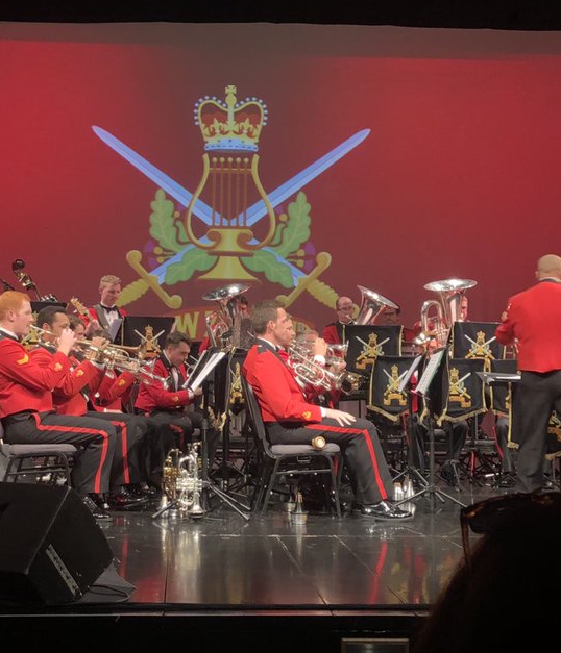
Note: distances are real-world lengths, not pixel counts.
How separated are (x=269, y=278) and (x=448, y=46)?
321 centimetres

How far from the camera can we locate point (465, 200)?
12.7 meters

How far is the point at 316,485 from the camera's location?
9.22 meters

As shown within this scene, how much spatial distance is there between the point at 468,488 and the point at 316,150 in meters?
4.03

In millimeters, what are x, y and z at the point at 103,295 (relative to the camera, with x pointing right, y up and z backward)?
(-1561, 276, -10388)

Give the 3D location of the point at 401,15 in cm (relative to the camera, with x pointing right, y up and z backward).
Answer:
(132, 337, -1258)

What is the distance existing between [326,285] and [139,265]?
1975 mm

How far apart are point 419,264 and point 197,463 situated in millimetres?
4655

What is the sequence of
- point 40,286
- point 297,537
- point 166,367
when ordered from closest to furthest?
point 297,537, point 166,367, point 40,286

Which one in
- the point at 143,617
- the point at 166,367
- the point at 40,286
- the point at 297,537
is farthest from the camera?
the point at 40,286

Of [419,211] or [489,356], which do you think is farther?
[419,211]

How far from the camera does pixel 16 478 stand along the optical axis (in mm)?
7647

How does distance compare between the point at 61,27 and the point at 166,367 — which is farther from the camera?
the point at 61,27

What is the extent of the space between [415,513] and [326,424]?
2.85 ft

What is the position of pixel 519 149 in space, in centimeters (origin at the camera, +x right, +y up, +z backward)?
(258, 191, -1272)

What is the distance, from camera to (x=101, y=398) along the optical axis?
9.69 m

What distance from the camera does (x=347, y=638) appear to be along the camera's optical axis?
3.68 meters

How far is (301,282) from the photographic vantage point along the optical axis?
12.3m

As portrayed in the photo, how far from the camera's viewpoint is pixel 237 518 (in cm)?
795

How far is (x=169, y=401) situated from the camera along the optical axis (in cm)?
951

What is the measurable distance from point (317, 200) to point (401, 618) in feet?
29.4

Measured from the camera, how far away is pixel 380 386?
8729 millimetres
